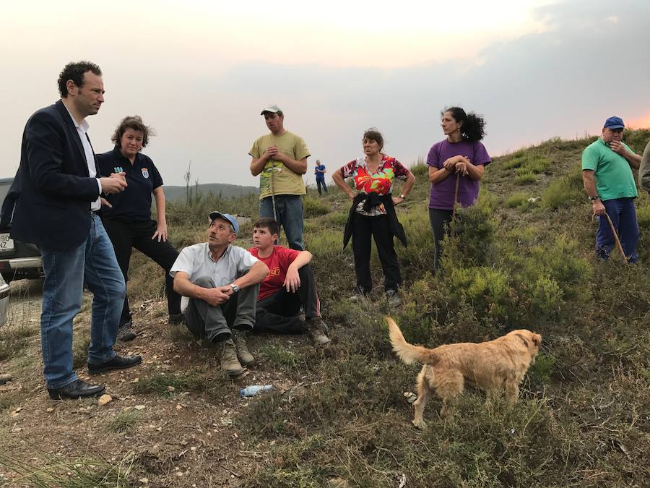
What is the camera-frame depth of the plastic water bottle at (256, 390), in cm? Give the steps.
Opposite edges: (239, 393), (272, 387)
Physical size across the view ≈ 24.9 cm
Size in the image = √((272 − 239)² + (393 − 387)²) = 34 px
Focal length ≈ 430 px
Depth = focal length × physical size ÷ size in the image = 430 × 24.9 ÷ 34 = 314.9 cm
